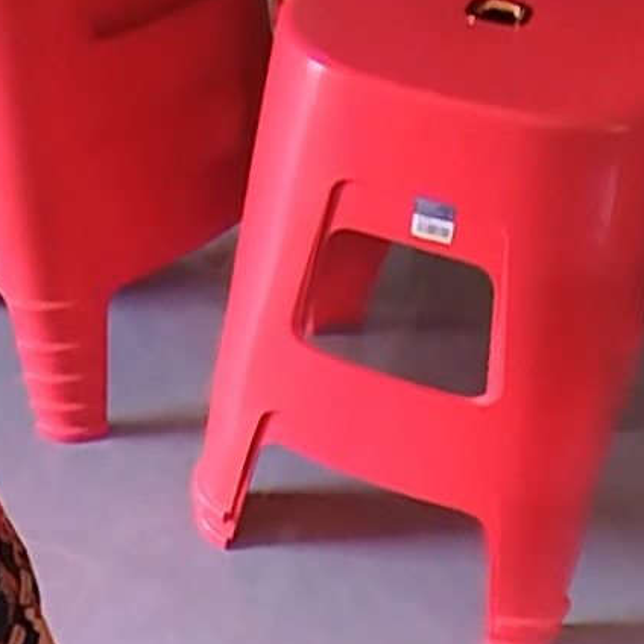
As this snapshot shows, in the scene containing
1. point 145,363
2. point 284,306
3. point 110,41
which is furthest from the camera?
point 145,363

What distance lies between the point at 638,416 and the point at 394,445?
48.6 cm

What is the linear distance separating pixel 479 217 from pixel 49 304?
446mm

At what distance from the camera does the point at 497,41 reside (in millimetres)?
759

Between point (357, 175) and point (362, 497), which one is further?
point (362, 497)

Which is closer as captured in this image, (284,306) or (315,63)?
(315,63)

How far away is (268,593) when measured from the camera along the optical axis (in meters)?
0.97

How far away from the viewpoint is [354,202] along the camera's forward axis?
710mm

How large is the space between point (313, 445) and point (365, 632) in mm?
209

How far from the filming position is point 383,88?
0.68m

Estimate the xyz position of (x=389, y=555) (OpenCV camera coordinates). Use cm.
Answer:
(6.4, 22.2, 97.0)

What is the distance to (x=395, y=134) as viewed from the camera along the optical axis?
26.28 inches

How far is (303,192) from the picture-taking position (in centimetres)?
73.5

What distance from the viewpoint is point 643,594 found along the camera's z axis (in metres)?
1.05

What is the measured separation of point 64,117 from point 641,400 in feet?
2.34

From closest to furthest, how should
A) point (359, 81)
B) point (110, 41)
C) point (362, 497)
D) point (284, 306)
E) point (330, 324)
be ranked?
point (359, 81) < point (284, 306) < point (110, 41) < point (362, 497) < point (330, 324)

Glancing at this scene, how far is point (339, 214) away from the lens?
72.6 cm

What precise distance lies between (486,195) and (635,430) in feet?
2.02

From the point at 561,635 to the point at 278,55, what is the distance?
589mm

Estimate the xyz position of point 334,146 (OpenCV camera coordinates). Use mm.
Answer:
(9, -119, 703)

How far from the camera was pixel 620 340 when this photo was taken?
82.1 cm

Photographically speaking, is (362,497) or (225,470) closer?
(225,470)

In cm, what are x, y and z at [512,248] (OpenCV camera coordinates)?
(12.6, -4.9, 68.9)
